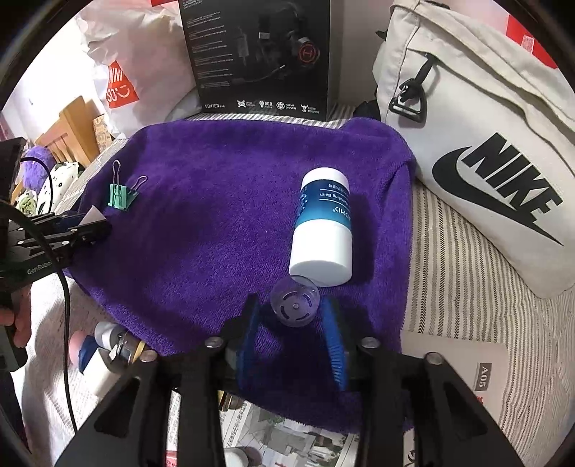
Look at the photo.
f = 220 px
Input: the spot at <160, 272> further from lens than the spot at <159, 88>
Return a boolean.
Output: false
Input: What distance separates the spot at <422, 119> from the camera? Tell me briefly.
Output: The depth of the spot at <422, 119> is 0.139 m.
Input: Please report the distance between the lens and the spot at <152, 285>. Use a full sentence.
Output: The distance from the camera to the spot at <152, 285> is 0.141 m.
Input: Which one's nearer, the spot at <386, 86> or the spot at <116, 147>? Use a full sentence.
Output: Comparing the spot at <386, 86> with the spot at <116, 147>, the nearer to the camera is the spot at <386, 86>.
